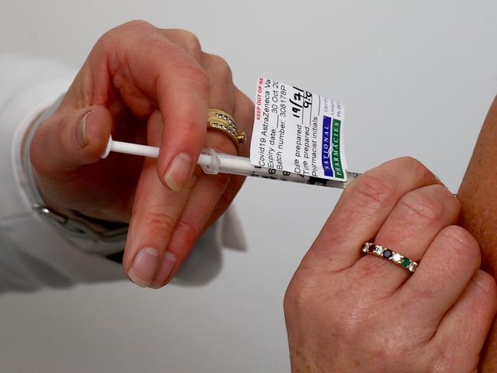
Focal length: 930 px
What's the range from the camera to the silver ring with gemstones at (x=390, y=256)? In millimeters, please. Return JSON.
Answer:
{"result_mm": 305}
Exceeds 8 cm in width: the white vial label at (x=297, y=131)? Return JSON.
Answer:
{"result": false}
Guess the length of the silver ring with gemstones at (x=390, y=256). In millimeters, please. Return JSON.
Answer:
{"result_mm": 19}
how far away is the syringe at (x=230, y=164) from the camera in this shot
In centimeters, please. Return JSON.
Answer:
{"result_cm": 33.7}
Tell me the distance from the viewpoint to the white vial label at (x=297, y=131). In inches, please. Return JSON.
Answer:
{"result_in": 13.3}
